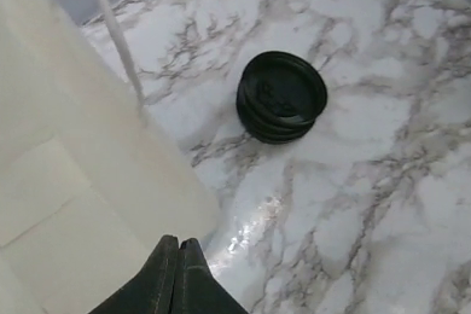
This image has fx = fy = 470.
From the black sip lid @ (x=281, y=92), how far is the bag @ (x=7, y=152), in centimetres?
28.8 centimetres
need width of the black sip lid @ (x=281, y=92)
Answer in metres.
0.092 metres
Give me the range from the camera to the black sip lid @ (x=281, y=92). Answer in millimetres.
502 millimetres
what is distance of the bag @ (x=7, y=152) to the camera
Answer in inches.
18.5 inches
